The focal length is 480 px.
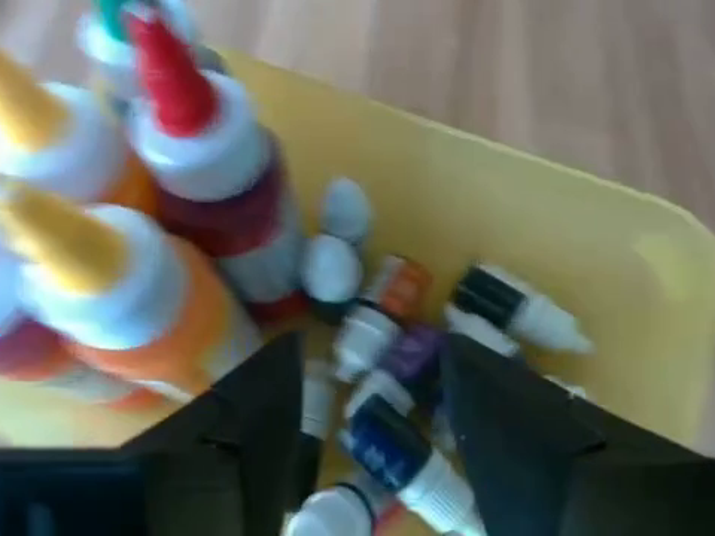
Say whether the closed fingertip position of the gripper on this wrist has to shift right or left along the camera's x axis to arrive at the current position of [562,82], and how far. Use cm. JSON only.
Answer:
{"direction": "right", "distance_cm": 9.2}

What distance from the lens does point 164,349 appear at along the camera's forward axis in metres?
0.107

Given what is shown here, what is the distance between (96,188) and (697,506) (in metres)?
0.125

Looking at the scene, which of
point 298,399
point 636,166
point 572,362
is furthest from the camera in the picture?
point 636,166

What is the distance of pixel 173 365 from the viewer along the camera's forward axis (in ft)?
0.368

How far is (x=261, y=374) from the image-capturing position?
0.079 meters

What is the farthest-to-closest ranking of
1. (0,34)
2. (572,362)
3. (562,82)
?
(0,34), (562,82), (572,362)

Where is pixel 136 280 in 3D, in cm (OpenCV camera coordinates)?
(-4.5, 0.3, 9.6)

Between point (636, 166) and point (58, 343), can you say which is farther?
point (636, 166)

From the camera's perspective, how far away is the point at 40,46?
255 millimetres

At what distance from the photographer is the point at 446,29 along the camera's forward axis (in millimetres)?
250

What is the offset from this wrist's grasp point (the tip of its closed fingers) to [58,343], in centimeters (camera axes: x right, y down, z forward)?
(-7.6, -0.3, 0.0)

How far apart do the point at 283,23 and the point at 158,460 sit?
0.873 feet

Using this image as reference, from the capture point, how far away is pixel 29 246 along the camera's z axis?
0.276 ft

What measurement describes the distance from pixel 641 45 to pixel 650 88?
2.8 cm

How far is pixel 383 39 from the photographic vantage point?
0.814 ft

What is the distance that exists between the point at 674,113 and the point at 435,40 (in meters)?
0.116

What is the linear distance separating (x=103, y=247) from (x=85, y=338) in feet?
0.066

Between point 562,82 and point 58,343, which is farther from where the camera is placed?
point 562,82

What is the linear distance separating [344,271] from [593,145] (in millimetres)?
138

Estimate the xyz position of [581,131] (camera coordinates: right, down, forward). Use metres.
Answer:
(0.101, -0.062, 0.221)

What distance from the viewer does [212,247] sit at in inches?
5.03

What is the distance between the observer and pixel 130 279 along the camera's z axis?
0.095m

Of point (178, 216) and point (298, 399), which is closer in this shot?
point (298, 399)

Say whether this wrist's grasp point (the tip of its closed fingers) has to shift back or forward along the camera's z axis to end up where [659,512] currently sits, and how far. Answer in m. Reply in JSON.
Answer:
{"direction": "back", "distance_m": 0.062}

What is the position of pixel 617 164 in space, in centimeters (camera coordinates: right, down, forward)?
(11.3, -4.5, 21.4)

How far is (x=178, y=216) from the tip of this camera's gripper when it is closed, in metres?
0.062
